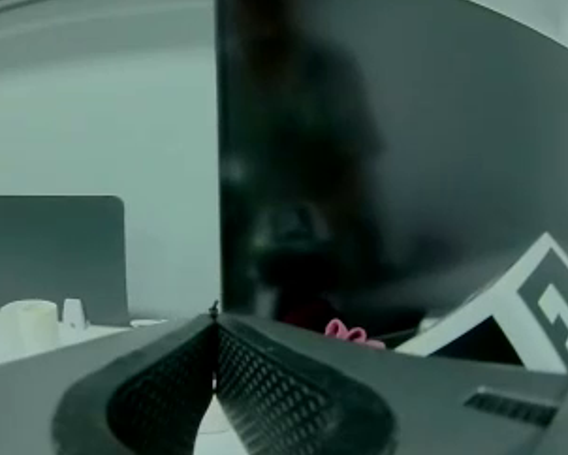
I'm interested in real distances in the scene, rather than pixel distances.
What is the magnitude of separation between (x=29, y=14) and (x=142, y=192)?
2.665 feet

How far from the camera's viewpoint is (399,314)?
1.002 ft

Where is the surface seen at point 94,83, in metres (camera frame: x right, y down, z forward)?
(-0.540, -0.414, 0.631)

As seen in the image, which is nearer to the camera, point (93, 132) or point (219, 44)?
point (219, 44)

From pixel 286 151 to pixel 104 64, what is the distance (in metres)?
0.780

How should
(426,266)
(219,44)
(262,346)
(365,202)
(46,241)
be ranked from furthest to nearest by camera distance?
(46,241), (426,266), (365,202), (219,44), (262,346)

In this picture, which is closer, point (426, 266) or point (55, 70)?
point (426, 266)

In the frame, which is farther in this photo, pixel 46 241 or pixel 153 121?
pixel 153 121

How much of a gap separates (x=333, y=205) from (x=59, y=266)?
50.1cm

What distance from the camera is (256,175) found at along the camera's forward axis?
0.709 ft

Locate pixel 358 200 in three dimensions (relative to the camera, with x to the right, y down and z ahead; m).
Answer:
(0.065, -0.023, 0.254)

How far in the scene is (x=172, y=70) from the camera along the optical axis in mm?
673

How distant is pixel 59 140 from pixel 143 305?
0.552 metres

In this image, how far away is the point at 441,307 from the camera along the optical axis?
12.96 inches

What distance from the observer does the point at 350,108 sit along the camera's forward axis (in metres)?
0.233

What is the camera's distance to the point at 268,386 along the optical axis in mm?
87

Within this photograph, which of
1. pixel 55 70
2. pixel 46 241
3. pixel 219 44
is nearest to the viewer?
pixel 219 44

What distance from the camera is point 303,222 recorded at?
23.9cm

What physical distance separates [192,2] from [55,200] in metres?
0.713

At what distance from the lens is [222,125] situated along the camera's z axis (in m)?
0.201

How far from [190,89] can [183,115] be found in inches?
3.18

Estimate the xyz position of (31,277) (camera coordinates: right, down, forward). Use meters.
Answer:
(-0.478, 0.122, 0.418)

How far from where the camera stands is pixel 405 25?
0.778 ft
